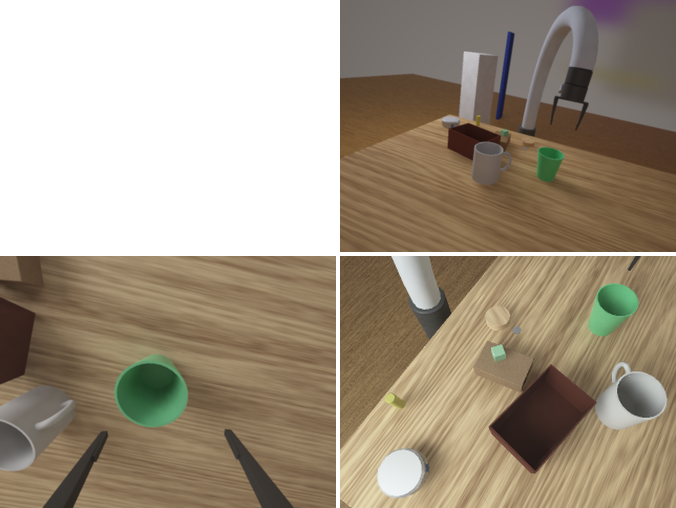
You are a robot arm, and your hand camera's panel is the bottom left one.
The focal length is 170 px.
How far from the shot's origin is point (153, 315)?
0.260 metres

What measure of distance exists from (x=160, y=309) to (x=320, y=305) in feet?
0.754

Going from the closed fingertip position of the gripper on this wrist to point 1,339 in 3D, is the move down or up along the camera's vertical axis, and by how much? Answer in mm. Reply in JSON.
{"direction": "up", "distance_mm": 88}

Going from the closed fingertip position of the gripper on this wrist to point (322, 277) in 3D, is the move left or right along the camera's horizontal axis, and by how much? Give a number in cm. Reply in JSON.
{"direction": "right", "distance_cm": 21.3}

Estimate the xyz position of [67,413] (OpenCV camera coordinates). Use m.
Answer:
(-0.144, 0.044, 0.248)

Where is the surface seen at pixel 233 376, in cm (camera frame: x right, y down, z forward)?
(10.9, -1.0, 29.2)

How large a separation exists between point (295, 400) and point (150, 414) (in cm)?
25.7

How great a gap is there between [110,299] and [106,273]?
32 mm

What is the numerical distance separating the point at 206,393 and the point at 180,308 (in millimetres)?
146

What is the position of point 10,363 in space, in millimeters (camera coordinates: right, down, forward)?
(-233, -27, 257)

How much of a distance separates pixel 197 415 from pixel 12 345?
1.002 ft

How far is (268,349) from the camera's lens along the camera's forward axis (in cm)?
27.4

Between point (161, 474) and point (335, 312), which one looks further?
point (161, 474)

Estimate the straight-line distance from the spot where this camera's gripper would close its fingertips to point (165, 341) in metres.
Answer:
0.184

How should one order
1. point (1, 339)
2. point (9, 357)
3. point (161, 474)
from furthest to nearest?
point (161, 474), point (9, 357), point (1, 339)

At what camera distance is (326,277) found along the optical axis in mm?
238

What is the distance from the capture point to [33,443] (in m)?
0.225

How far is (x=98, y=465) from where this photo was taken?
369mm

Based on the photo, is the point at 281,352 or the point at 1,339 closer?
the point at 1,339

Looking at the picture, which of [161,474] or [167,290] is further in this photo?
[161,474]

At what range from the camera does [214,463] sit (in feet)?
1.185

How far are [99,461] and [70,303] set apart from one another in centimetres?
30.2

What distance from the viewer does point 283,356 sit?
279 mm

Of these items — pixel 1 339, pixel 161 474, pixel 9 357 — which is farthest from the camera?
pixel 161 474

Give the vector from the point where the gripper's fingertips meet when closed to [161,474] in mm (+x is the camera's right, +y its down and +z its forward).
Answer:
(-13, 166, 259)

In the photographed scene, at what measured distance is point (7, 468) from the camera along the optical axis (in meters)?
0.243

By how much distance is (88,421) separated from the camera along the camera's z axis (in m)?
0.330
